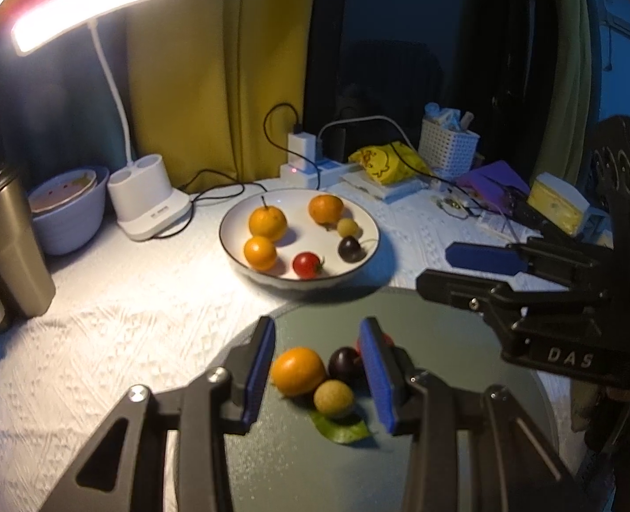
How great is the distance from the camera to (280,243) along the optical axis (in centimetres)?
30.0

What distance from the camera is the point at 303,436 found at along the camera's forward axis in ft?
0.491

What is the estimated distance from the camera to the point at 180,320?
0.213 m

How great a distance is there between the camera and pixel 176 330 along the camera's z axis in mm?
205

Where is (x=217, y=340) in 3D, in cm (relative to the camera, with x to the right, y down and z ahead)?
(-8.0, 6.9, 20.4)

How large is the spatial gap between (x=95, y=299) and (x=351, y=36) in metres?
0.586

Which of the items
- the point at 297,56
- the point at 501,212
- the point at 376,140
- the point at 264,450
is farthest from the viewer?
the point at 376,140

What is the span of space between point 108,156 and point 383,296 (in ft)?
1.286

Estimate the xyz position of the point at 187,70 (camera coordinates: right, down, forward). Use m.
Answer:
(-0.164, -0.240, 0.261)

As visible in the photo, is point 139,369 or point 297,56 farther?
point 297,56

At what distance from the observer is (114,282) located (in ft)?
0.765

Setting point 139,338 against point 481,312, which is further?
point 139,338

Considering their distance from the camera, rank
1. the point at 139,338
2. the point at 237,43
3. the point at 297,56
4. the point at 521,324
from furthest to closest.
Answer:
1. the point at 297,56
2. the point at 237,43
3. the point at 139,338
4. the point at 521,324

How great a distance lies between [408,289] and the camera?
0.265 metres

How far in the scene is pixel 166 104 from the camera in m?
0.285

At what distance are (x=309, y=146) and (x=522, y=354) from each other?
397 mm

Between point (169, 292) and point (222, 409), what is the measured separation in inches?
8.07

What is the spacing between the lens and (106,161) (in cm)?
27.6

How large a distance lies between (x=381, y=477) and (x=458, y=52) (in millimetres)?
961

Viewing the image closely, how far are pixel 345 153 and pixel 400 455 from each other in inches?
17.12

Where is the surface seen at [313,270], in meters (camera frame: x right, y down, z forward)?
(-0.002, 0.013, 0.247)

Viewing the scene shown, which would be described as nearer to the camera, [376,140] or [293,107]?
[293,107]

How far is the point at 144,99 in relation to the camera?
0.874 feet
